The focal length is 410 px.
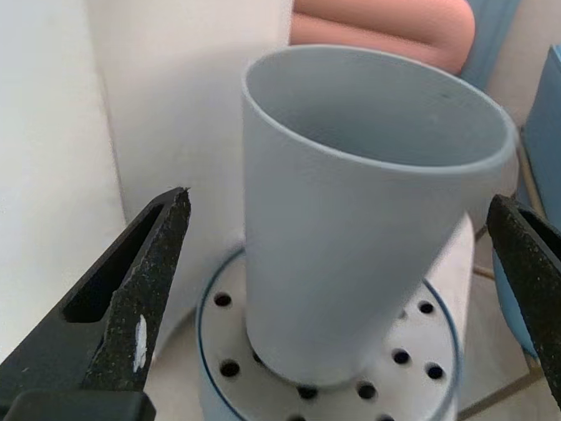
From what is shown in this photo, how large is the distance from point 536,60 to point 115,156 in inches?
44.94

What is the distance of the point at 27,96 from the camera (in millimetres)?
121

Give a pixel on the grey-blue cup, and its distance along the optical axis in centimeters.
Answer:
(352, 207), 9.8 centimeters

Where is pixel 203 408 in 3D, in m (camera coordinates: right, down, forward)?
(-0.038, 0.096, 0.197)

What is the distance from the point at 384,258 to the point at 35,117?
11.0cm

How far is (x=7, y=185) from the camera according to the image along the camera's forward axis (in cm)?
13.9

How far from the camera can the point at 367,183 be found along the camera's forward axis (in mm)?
92

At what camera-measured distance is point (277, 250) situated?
124mm

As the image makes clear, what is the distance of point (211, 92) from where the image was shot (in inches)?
6.47

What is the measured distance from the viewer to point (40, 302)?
0.585 ft

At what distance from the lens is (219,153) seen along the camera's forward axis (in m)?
0.186

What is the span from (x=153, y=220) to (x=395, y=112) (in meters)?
0.092

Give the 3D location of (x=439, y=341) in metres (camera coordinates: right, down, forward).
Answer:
(0.075, 0.062, 0.189)

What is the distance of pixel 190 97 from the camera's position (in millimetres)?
156

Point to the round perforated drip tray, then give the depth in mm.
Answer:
[420,374], 176 mm

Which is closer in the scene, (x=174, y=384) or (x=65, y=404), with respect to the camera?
(x=65, y=404)

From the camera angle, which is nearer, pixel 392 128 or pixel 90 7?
pixel 90 7

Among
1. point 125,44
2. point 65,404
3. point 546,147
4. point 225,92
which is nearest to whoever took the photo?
point 65,404

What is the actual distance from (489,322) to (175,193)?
1.281 m
